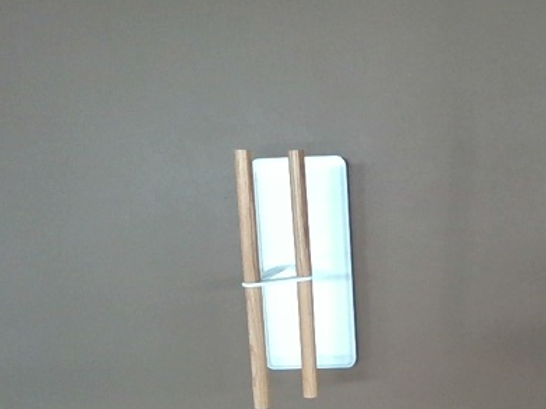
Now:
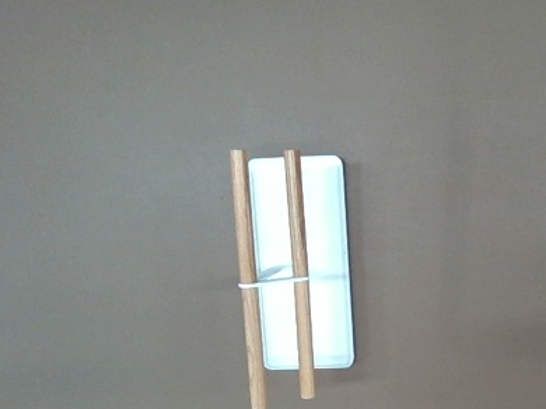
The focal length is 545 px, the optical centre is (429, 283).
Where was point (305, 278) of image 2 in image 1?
[308, 277]
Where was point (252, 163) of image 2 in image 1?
[256, 162]
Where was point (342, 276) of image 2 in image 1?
[345, 276]
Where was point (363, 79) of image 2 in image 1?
[366, 79]
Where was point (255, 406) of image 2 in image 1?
[257, 406]
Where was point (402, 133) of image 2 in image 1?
[405, 134]
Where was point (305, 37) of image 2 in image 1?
[309, 37]
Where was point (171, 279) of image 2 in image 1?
[174, 278]
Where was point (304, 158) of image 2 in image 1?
[308, 158]
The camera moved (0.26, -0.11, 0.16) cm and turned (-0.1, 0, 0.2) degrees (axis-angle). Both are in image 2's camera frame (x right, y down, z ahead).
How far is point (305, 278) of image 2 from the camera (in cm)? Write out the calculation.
In image 1: (308, 277)
Lens distortion: small
With the camera's turn undone = (308, 277) rotated by (0.1, 0, -0.2) degrees = (308, 276)
Parallax in x = 308 - 305 = 3 px, too small to triangulate
Estimated depth ≈ 52.9 cm
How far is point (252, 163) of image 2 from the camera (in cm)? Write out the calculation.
In image 1: (256, 162)
Lens distortion: small
With the camera's turn undone = (256, 162) rotated by (0.1, 0, -0.2) degrees = (256, 162)
Parallax in x = 256 - 252 = 4 px, too small to triangulate
Estimated depth ≈ 60.0 cm
